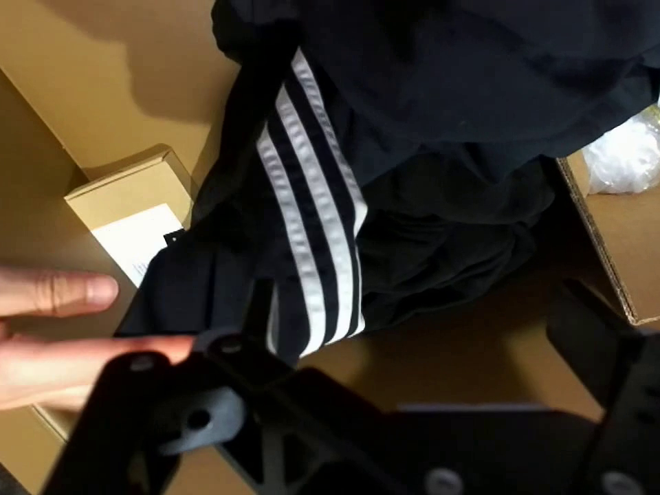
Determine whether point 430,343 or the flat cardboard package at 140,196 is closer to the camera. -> Point 430,343
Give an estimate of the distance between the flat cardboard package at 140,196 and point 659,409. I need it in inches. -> 23.3 inches
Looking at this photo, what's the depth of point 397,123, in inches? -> 11.5 inches
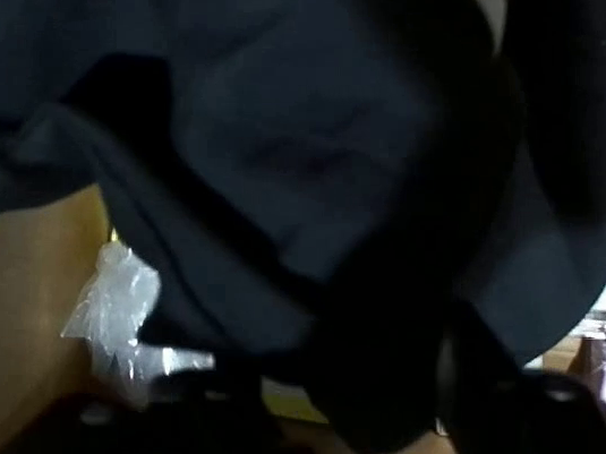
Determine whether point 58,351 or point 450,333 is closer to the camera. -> Point 450,333
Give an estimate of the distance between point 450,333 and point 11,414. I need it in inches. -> 9.4 inches
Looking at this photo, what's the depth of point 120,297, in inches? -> 14.5 inches
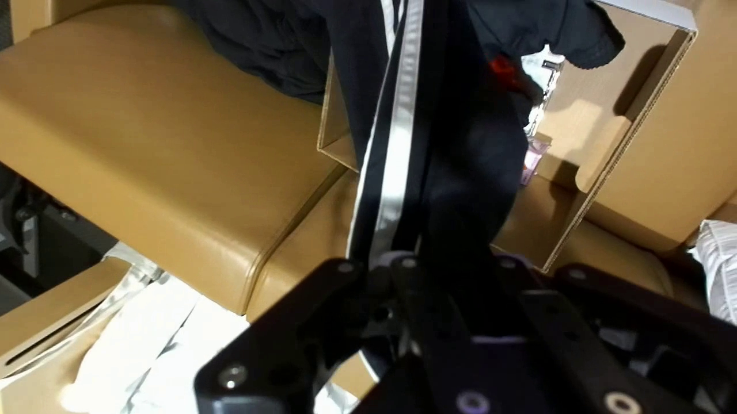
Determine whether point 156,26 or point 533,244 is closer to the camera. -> Point 533,244
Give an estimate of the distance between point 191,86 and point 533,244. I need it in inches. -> 24.1 inches
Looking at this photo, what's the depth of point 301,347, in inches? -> 3.6 inches
